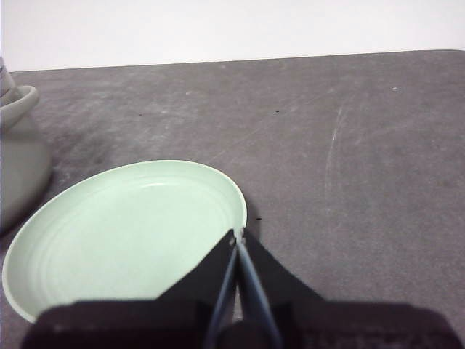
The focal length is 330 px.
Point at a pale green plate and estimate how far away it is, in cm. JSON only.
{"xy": [123, 234], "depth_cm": 30.3}
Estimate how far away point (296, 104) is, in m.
0.519
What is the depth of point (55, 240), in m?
0.300
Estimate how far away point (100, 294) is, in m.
0.251
